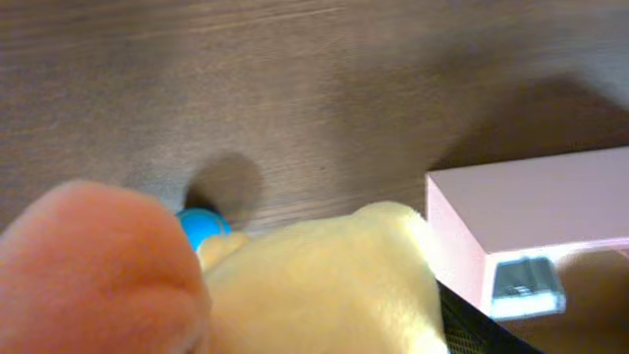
Quick one: depth of the point at column 396, row 114? Use a full sentence.

The camera is separated from the point at column 396, row 114 by 0.233 m.

what depth is the point at column 611, row 287 at
Use a full sentence.

From the viewpoint of this photo, the point at column 611, row 287 is 0.292 m away.

Find the depth of the point at column 170, row 88. Use a full sentence.

The distance from the camera to the point at column 170, row 88 is 0.228 m.

What distance separates the point at column 301, row 52 from the camera? Use a full sentence.

Measured from the camera, the point at column 301, row 52 is 0.217 m away.

Along the viewing direction, how far away is the point at column 45, row 102? Use a full sentence.

Seen from the camera, the point at column 45, row 102 lies at a depth of 0.234 m.

